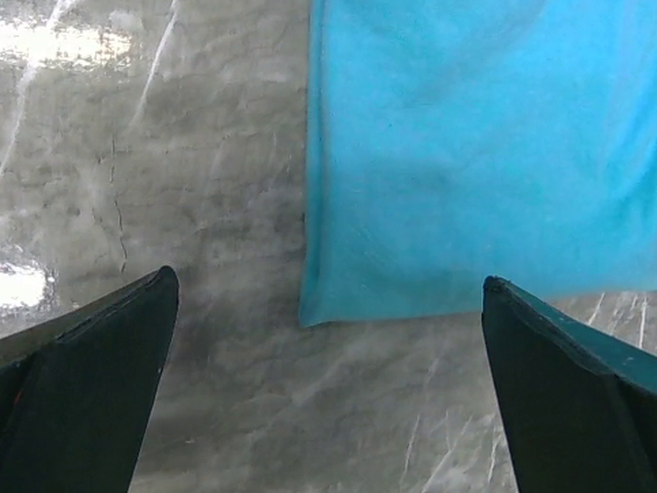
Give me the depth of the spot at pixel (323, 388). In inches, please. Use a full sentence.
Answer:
Looking through the camera, the spot at pixel (323, 388) is about 7.8 in away.
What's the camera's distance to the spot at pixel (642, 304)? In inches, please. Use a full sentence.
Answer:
Seen from the camera, the spot at pixel (642, 304) lies at a depth of 9.5 in.
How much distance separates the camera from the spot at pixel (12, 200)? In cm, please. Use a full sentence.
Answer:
The spot at pixel (12, 200) is at a depth of 15.6 cm.
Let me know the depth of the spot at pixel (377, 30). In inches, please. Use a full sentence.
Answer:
Along the camera's viewing axis, the spot at pixel (377, 30) is 6.9 in out.
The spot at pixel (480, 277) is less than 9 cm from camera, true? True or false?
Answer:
False.
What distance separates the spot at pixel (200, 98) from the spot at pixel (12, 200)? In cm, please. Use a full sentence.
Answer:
The actual distance between the spot at pixel (200, 98) and the spot at pixel (12, 200) is close to 6.2 cm.
